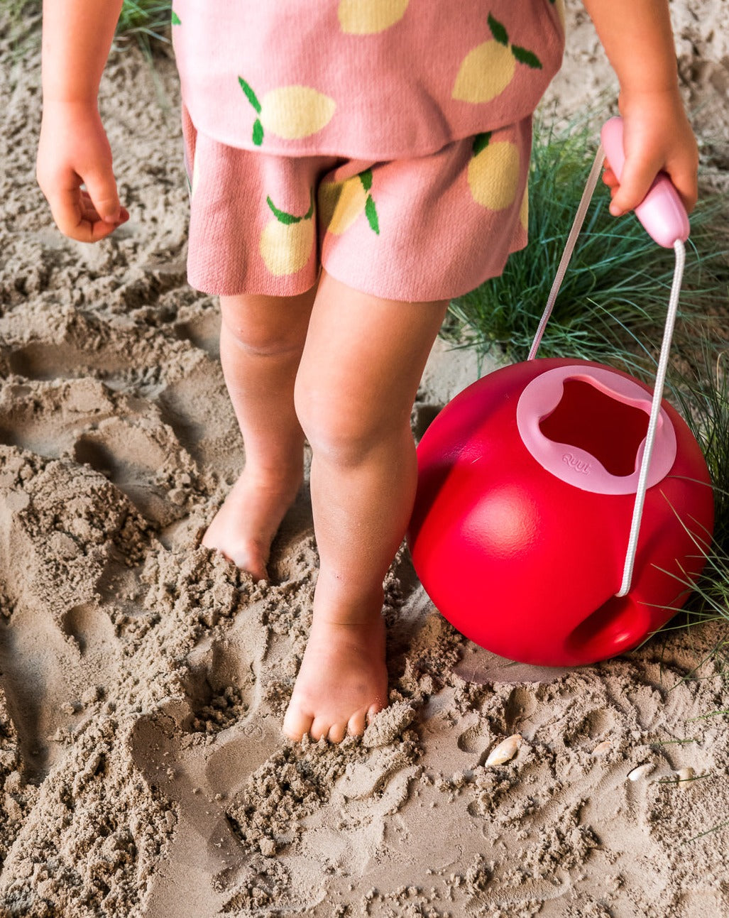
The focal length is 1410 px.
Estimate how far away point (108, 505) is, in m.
1.288
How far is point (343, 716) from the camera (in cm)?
112.2
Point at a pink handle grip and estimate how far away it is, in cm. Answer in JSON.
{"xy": [657, 197], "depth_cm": 94.8}
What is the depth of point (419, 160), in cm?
92.3
